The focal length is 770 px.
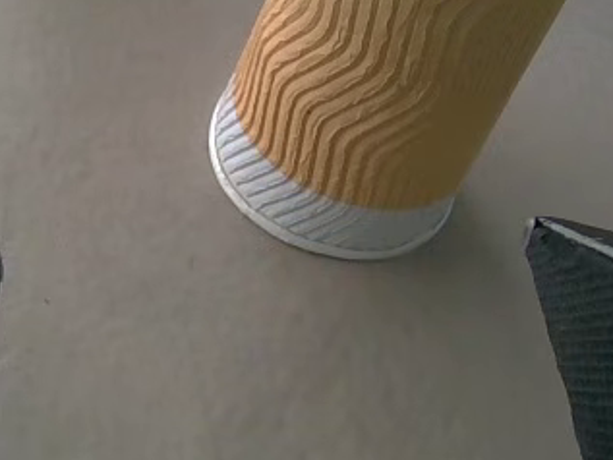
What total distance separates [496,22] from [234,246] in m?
0.073

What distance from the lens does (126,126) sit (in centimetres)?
19.0

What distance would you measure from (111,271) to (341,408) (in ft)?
0.187

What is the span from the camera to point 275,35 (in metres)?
0.172

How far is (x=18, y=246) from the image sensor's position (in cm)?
16.2

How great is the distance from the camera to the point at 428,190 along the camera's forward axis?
187 millimetres

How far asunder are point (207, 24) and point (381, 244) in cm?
8.2

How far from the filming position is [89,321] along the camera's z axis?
15.7 centimetres

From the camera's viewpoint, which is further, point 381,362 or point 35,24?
point 35,24

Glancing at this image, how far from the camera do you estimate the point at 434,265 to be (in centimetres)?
19.3

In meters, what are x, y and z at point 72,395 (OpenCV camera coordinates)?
(-0.046, 0.033, 0.146)

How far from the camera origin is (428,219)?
196 millimetres

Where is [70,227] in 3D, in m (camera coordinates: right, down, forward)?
(-0.053, -0.001, 0.169)

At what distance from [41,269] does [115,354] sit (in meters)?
0.026

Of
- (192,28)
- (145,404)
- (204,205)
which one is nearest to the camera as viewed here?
(145,404)

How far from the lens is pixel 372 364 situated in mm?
170

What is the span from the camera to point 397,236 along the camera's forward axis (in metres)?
0.192

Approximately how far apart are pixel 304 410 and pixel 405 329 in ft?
0.106

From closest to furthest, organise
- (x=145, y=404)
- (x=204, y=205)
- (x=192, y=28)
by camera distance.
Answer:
1. (x=145, y=404)
2. (x=204, y=205)
3. (x=192, y=28)

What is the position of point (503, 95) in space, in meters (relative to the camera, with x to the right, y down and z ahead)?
(0.042, -0.029, 0.172)

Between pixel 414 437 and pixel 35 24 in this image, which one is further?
pixel 35 24

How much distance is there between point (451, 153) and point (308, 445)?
0.236ft
